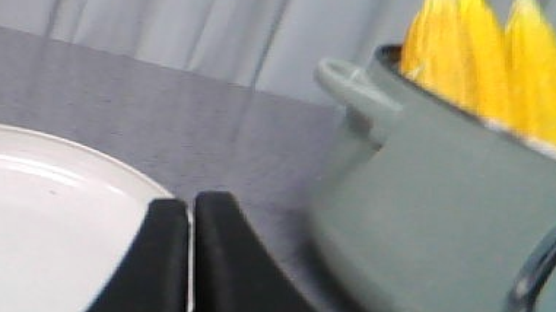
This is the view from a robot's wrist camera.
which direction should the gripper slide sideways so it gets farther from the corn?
Left

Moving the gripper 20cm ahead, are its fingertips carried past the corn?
No

